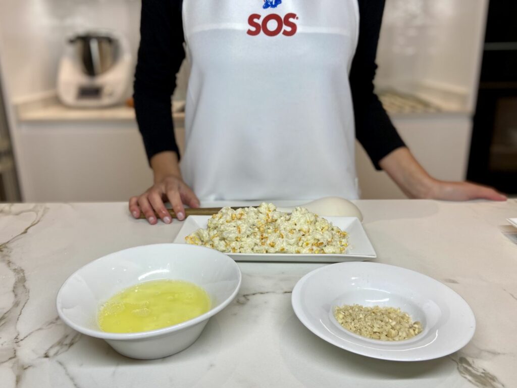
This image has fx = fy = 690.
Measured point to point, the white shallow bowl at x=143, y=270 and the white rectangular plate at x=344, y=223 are 28 cm apart.
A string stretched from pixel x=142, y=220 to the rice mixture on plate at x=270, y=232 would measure 24 cm.
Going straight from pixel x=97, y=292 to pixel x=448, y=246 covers 45 cm.
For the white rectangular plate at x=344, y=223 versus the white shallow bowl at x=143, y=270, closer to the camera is the white shallow bowl.
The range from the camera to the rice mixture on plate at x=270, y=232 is 84 cm.
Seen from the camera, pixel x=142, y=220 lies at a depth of 99 cm.
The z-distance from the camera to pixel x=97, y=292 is 74 cm.
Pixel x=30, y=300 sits 78 cm from the camera.
